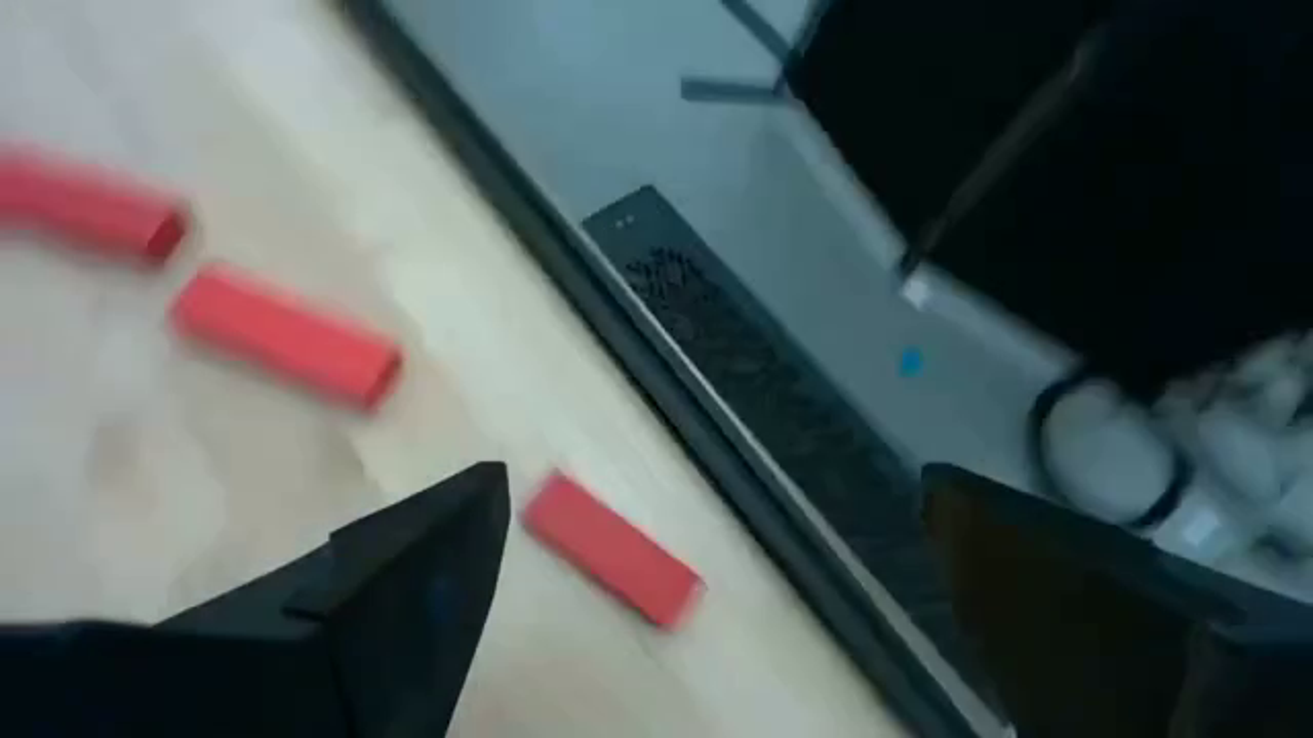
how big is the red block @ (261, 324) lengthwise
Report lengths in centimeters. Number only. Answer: 9.4
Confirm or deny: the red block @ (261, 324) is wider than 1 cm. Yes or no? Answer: yes
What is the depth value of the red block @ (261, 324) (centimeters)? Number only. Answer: 27.6
